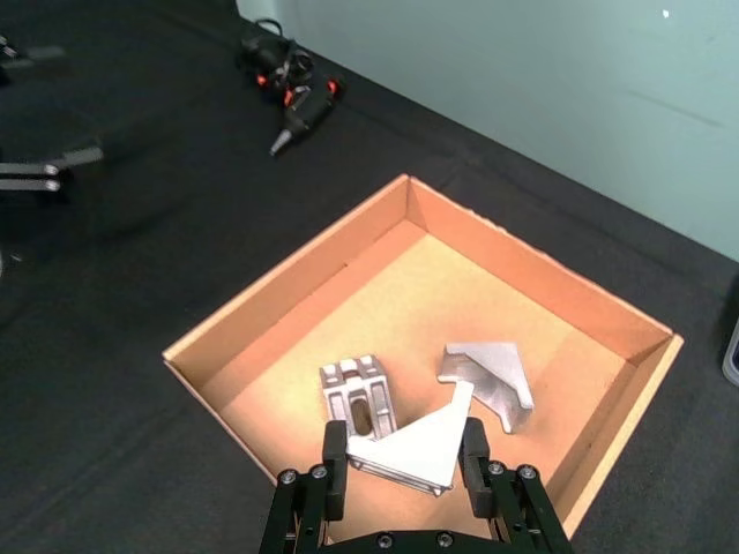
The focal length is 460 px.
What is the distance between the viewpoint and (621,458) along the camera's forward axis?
248 millimetres

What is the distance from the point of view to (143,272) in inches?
12.63

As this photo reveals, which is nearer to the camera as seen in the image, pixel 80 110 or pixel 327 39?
pixel 80 110

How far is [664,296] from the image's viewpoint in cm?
31.6

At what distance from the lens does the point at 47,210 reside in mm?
355

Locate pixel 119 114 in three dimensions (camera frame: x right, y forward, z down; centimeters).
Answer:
(-24.2, 43.7, -15.8)

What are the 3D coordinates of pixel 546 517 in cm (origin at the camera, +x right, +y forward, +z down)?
(4.7, 11.9, 6.3)

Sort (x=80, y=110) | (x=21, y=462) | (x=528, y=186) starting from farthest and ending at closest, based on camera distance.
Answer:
(x=80, y=110) → (x=528, y=186) → (x=21, y=462)

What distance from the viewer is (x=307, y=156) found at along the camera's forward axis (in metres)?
0.40

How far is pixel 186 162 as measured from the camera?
1.296 ft

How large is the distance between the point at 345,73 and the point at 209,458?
1.324 feet

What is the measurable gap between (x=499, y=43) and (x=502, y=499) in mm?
679

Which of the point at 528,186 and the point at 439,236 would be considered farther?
the point at 528,186

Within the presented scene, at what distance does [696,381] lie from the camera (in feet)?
0.91

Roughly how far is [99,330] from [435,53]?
668 mm

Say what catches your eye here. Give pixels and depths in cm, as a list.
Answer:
- angle iron (412, 441): 14.9 cm

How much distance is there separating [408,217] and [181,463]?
225 mm

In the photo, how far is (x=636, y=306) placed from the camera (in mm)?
310
